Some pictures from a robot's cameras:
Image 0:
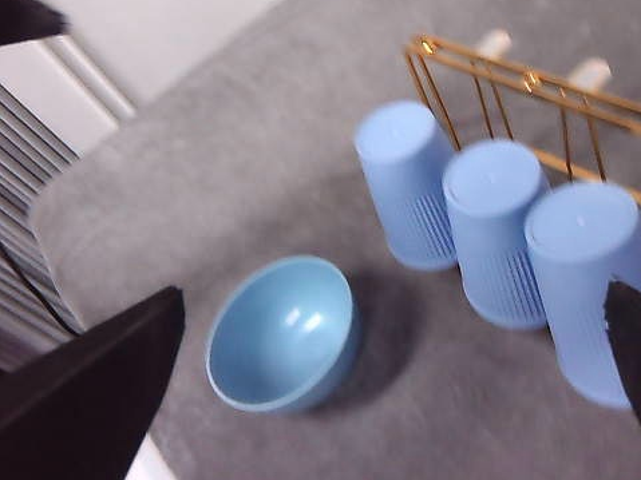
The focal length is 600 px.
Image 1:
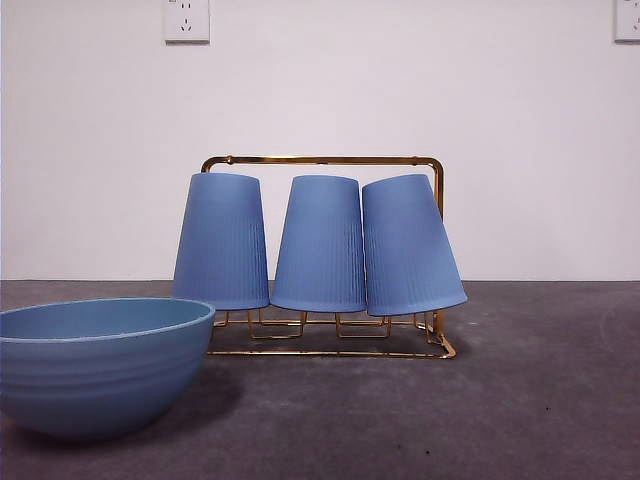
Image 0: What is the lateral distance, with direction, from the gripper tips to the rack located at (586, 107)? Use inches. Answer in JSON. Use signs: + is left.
{"left_in": -4.0}
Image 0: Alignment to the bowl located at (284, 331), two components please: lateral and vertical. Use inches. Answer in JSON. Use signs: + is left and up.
{"left_in": 3.6, "up_in": -9.4}
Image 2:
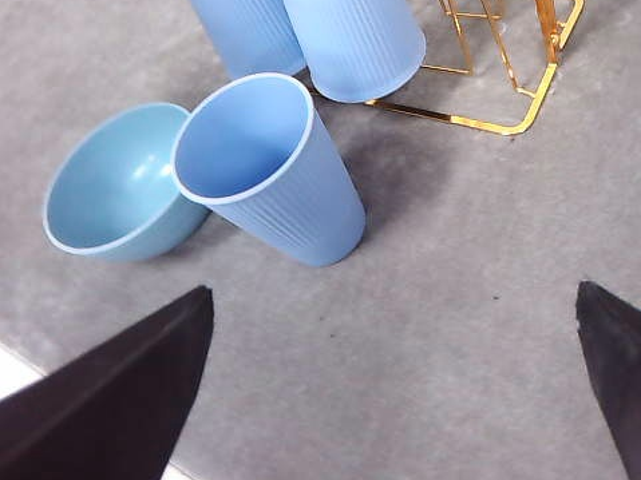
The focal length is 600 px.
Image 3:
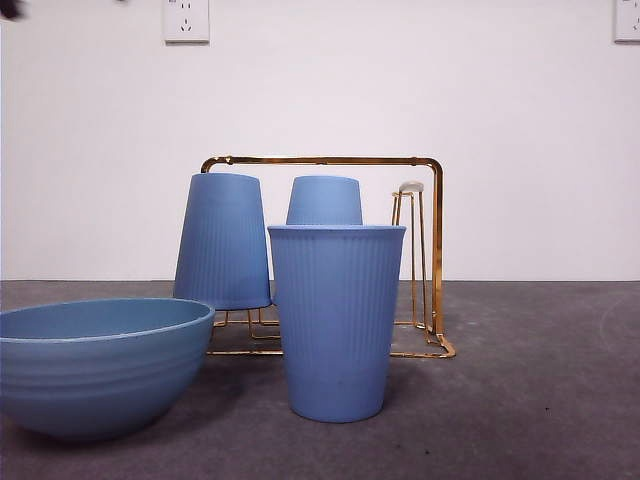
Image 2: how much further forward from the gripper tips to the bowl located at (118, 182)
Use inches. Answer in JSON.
{"result_in": 11.8}
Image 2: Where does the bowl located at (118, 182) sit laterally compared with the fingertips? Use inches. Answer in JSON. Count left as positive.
{"left_in": 7.9}
